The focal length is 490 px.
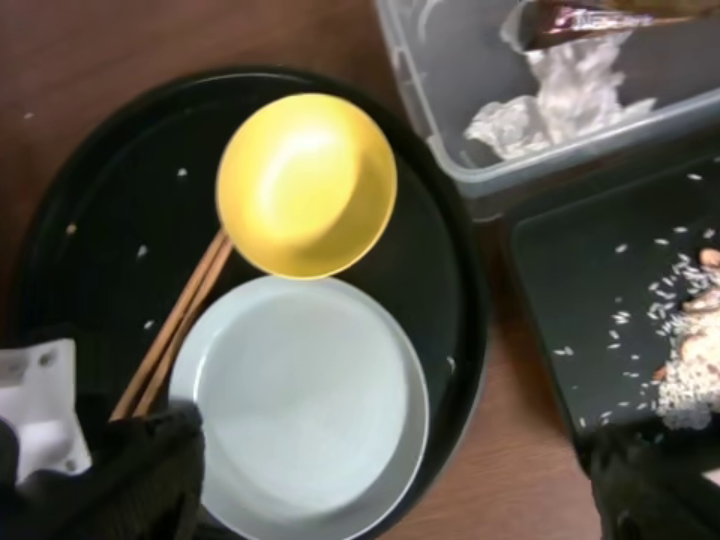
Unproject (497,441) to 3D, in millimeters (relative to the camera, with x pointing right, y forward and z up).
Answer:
(94, 327, -118)

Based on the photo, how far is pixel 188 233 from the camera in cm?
39.1

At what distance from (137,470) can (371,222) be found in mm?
276

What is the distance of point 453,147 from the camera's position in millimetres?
341

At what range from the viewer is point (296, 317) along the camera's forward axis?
36.2 centimetres

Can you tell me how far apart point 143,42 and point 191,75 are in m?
0.076

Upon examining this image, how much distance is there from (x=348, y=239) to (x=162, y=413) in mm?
190

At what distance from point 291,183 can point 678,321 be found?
0.285m

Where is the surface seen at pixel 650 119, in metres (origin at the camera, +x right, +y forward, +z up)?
(0.142, 0.226, 0.074)

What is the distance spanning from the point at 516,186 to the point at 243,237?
7.46 inches

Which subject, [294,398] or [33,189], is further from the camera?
[33,189]

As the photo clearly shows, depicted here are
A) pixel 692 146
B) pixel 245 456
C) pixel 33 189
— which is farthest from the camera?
pixel 33 189

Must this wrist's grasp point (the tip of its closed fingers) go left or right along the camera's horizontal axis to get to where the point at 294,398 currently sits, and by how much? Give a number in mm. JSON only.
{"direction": "left", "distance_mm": 53}

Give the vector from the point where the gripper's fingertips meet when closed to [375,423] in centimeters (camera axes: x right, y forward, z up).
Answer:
(0.5, 24.9, -7.4)

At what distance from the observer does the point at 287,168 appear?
1.201ft

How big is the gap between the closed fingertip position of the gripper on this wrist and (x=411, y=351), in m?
0.245

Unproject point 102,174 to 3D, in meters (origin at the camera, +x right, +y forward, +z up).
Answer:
(-0.209, 0.410, 0.078)

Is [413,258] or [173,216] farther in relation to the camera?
[173,216]

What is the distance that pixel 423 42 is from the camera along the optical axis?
35.5 centimetres

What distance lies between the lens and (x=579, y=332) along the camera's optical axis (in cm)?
31.8

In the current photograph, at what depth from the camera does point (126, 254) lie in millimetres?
401

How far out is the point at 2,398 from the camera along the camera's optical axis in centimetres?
25.2

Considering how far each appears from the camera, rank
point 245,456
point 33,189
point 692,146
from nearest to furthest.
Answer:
point 692,146, point 245,456, point 33,189

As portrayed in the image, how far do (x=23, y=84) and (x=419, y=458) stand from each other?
45.7 centimetres

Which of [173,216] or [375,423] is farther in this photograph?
[173,216]

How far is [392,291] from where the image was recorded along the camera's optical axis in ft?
1.146

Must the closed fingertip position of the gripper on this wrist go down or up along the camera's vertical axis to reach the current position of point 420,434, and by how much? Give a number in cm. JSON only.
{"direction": "down", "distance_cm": 7.6}
